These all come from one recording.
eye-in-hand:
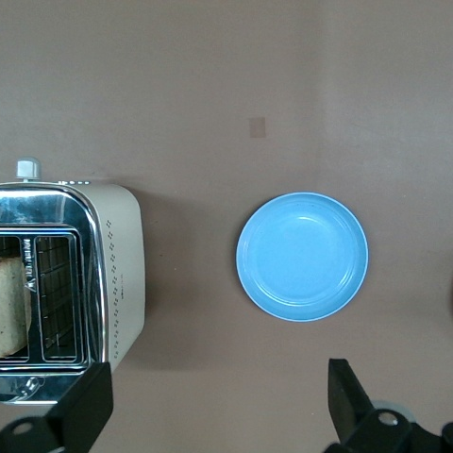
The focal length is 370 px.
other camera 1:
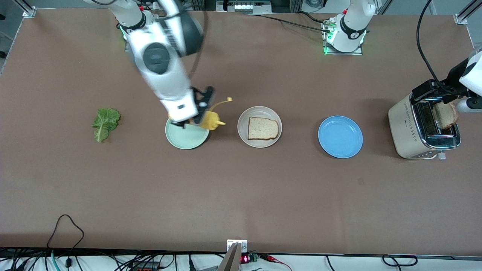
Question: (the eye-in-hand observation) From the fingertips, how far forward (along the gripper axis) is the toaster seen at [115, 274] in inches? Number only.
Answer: 10.3

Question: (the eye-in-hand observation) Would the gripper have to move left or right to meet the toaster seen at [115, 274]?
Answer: left

